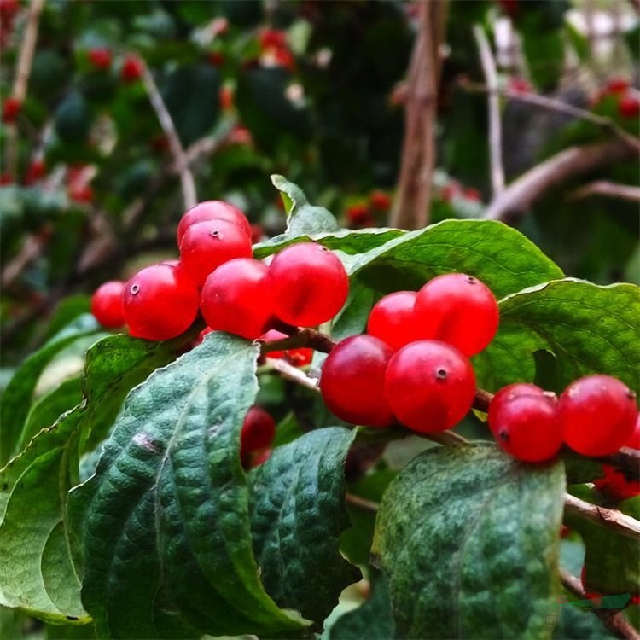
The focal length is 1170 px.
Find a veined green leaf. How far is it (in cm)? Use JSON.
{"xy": [302, 522], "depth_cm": 10.1}
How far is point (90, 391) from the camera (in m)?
0.107
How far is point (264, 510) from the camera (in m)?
0.106
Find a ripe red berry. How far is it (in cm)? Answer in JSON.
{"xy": [429, 386], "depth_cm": 9.1}
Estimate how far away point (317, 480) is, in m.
0.102
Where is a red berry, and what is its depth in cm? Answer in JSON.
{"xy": [357, 381], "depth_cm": 9.7}
